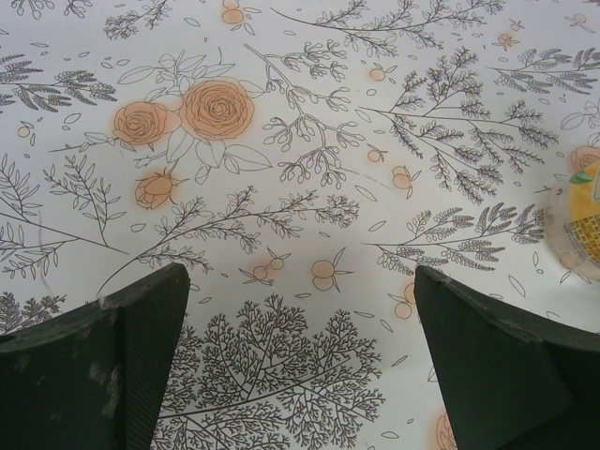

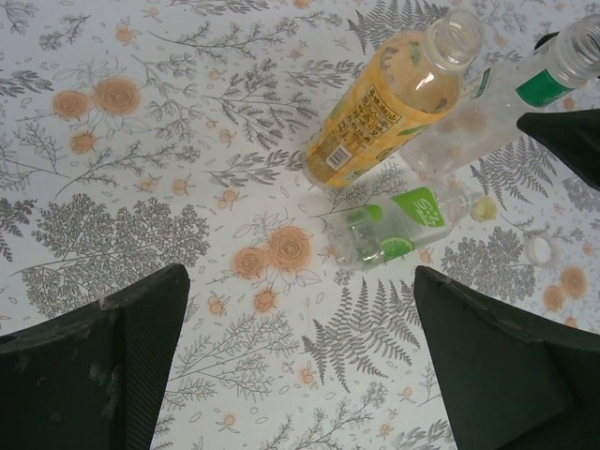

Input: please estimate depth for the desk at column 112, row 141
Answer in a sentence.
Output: The desk at column 112, row 141 appears at a camera distance of 34.1 cm.
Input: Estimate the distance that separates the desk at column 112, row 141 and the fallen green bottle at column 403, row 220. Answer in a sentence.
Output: In the real scene, the desk at column 112, row 141 and the fallen green bottle at column 403, row 220 are separated by 28.0 cm, point to point.
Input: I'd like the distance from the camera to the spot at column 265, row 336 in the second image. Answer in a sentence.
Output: The distance from the camera to the spot at column 265, row 336 in the second image comes out to 34.4 cm.
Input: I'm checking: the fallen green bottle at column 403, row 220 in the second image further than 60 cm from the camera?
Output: no
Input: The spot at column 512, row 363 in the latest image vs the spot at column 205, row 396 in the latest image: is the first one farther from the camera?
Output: no
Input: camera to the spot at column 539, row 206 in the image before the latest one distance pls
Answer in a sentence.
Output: The distance from the camera to the spot at column 539, row 206 in the image before the latest one is 20.6 cm.
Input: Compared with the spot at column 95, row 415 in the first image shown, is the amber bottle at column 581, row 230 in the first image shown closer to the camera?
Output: no
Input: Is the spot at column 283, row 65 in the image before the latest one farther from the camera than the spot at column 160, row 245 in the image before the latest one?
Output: yes
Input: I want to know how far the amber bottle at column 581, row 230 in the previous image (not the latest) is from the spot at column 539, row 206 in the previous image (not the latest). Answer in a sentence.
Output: Measured point to point, the amber bottle at column 581, row 230 in the previous image (not the latest) and the spot at column 539, row 206 in the previous image (not the latest) are 3.1 cm apart.
